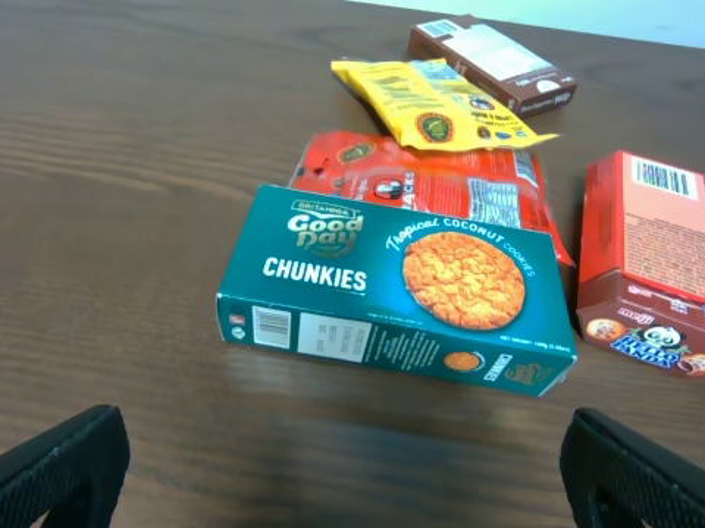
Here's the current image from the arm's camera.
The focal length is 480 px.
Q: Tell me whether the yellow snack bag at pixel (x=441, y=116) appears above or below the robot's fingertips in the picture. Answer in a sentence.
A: In the picture, the yellow snack bag at pixel (x=441, y=116) is above the robot's fingertips.
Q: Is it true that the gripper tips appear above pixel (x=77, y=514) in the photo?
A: Yes.
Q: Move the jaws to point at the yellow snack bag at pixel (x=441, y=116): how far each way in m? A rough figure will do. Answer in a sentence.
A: Shift it 0.07 meters right and 0.02 meters up.
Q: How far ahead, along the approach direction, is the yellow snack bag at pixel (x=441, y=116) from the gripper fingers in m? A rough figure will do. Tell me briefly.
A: 0.28 meters ahead.
